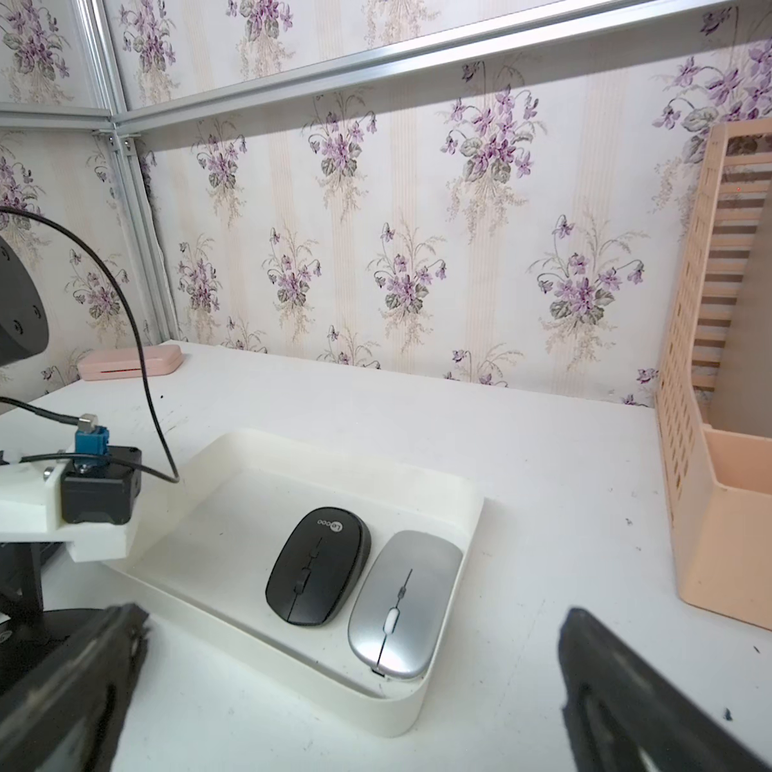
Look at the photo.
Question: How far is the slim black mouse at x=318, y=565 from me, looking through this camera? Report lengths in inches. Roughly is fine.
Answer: 12 inches.

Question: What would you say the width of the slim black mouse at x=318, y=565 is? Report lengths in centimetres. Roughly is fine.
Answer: 6 centimetres.

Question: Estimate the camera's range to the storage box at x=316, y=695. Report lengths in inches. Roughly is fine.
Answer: 10 inches.

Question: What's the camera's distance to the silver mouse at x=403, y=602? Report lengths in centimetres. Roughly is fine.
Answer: 29 centimetres.

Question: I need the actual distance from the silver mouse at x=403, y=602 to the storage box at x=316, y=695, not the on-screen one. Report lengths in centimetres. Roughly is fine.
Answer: 8 centimetres.

